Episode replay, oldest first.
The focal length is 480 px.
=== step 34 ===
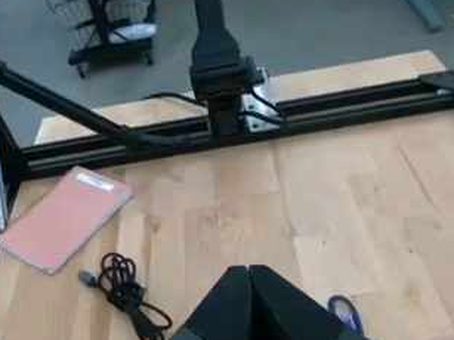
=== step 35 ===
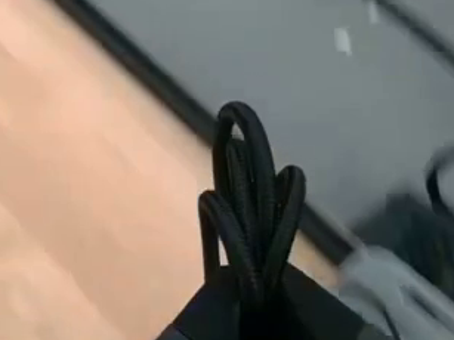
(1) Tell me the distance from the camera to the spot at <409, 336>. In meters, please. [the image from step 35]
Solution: 0.338m
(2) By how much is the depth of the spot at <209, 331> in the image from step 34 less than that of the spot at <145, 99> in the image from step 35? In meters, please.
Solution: 0.357m
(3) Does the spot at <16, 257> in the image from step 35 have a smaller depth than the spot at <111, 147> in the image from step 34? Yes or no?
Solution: yes
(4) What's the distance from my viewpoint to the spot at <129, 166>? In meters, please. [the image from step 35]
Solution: 0.402m
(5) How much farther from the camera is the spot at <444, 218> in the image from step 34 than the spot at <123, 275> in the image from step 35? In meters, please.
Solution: 0.238m
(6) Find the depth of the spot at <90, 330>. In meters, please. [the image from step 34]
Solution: 0.549m
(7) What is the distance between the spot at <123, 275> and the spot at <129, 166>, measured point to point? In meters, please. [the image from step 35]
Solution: 0.093m
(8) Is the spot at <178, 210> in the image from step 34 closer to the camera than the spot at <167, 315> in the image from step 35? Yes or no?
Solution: no
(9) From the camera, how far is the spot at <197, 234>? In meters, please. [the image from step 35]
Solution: 0.388m
